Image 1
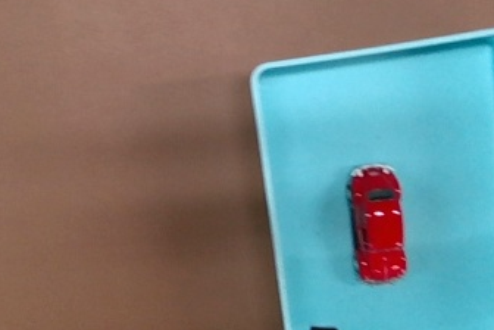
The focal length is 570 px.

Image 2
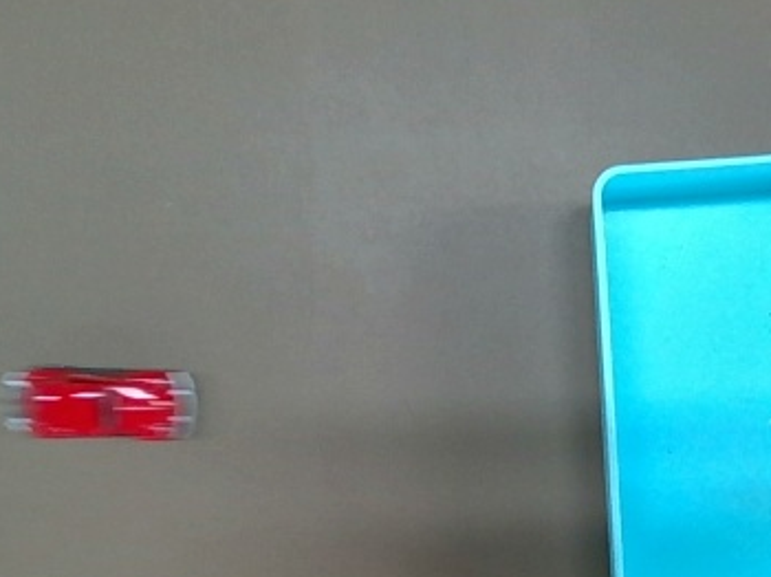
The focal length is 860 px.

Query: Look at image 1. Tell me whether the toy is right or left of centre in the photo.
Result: Right
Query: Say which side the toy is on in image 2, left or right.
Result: Left
